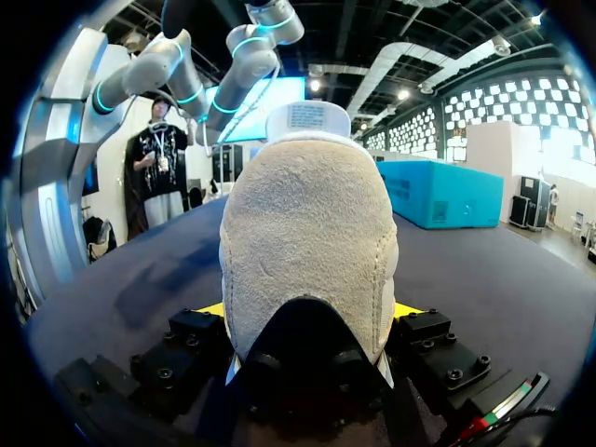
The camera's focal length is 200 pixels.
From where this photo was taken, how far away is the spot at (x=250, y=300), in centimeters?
Roughly 6 centimeters.
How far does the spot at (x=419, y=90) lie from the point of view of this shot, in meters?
About 4.06 meters.
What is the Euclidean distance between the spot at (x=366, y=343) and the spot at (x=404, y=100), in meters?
Just about 6.88 meters.
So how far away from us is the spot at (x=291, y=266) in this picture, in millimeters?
The camera is 63 millimeters from the spot at (x=291, y=266).
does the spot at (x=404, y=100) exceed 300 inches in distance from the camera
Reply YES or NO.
NO.
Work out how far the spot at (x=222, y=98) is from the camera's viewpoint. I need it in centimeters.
Depth: 43 centimeters.
